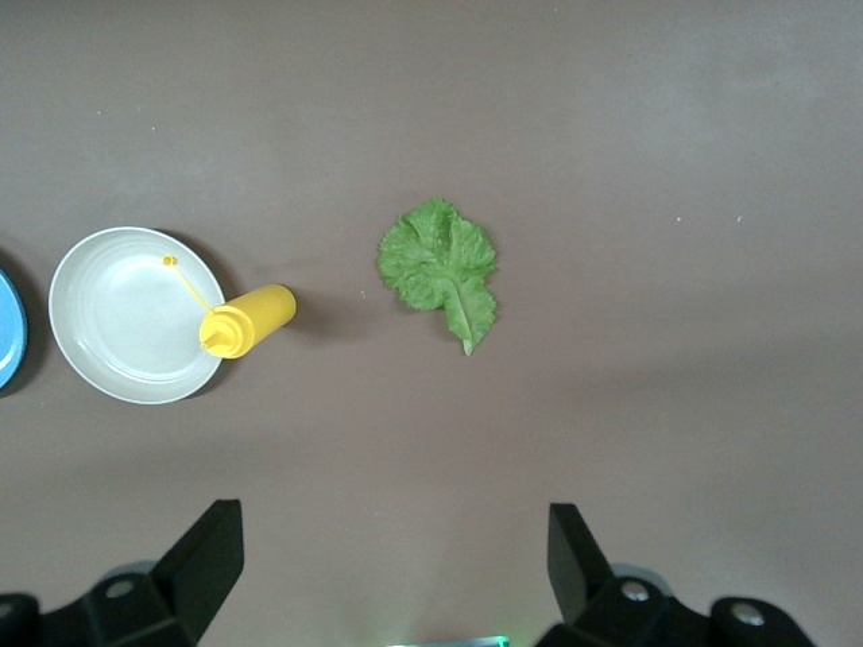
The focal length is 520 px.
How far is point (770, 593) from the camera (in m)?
0.654
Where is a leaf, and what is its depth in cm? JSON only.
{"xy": [436, 259], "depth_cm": 55.9}
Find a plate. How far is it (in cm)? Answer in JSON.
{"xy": [124, 313], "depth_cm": 59.1}
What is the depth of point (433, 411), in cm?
61.2
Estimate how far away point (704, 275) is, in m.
0.572
